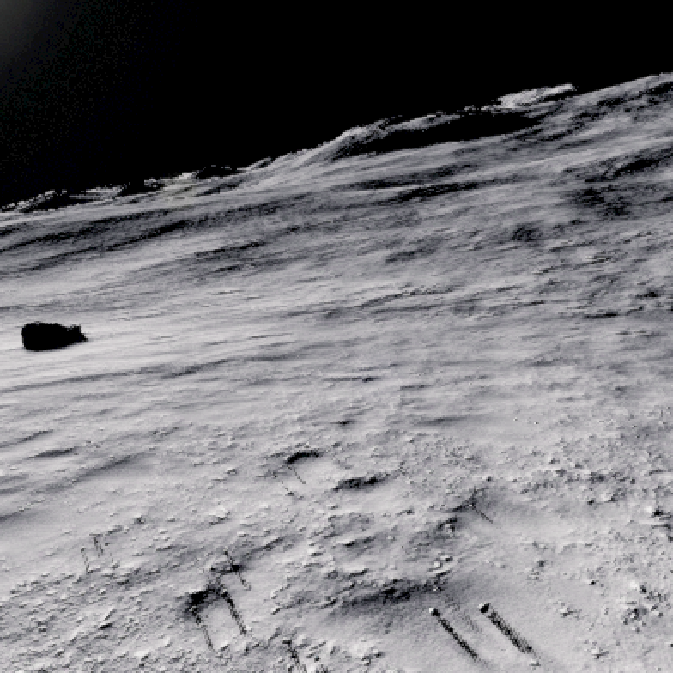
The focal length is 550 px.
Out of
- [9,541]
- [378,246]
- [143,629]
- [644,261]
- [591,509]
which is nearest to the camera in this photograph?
[143,629]

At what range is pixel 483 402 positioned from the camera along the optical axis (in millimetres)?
9095

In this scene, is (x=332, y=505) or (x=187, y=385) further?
(x=187, y=385)

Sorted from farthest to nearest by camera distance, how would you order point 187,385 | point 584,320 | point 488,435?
point 584,320, point 187,385, point 488,435

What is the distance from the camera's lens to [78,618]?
12.9 ft

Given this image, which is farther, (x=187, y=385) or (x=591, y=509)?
(x=187, y=385)

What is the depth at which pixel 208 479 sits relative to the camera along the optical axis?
625 cm

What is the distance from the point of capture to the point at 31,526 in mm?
5209

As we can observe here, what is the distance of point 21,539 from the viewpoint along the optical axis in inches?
195

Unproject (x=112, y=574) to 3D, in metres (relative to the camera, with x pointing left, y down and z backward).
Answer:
(1.82, 1.89, -4.46)

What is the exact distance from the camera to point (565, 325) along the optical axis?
1620cm

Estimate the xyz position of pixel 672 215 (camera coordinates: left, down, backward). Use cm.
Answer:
(-2047, -777, -3645)

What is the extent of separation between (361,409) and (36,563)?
5.18 meters

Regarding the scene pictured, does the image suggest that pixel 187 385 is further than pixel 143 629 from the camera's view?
Yes

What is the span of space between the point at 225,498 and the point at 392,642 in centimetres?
254

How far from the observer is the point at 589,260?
2743 centimetres

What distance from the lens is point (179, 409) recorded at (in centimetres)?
902

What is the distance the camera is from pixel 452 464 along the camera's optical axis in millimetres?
6626

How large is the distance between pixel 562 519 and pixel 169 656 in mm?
3482

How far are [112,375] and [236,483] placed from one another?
7176 mm

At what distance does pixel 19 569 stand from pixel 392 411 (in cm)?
548

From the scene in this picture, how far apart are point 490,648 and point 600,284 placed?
21141mm

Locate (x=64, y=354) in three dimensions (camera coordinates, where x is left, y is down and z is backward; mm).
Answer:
(7947, 511, -15244)
